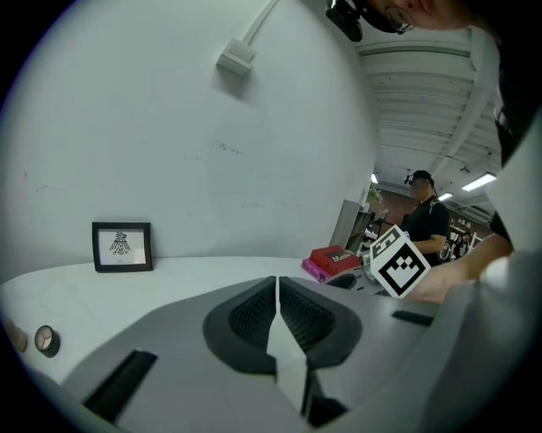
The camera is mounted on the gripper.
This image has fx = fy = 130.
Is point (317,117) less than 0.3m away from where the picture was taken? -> No.
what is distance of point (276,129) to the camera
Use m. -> 0.385
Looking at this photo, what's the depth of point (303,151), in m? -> 0.498
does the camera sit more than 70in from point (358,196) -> No.
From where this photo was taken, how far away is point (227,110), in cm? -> 27.2
